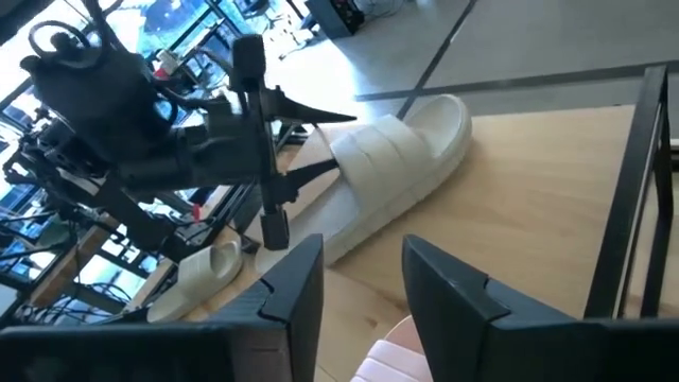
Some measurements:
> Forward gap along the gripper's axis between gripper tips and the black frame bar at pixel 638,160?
9.9 centimeters
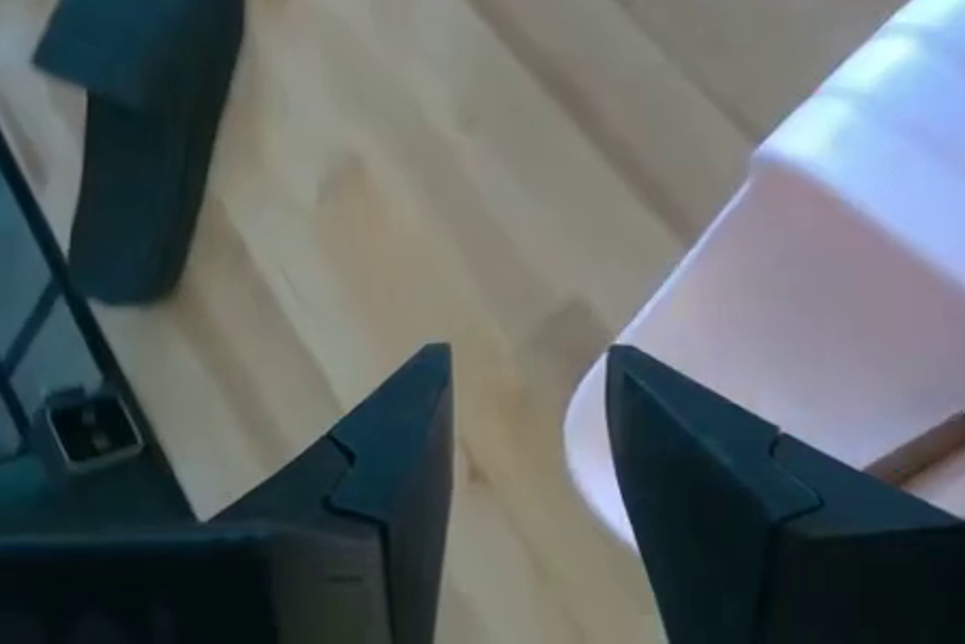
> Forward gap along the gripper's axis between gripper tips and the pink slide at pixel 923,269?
7.0 centimeters
